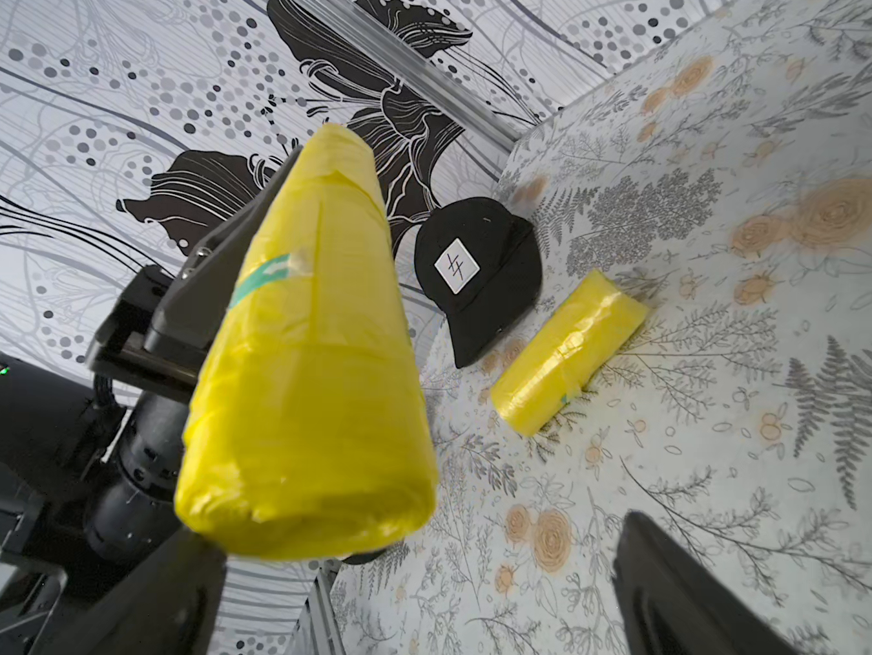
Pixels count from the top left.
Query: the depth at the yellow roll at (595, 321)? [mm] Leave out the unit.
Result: 322
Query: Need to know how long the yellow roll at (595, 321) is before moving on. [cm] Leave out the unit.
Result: 13.3
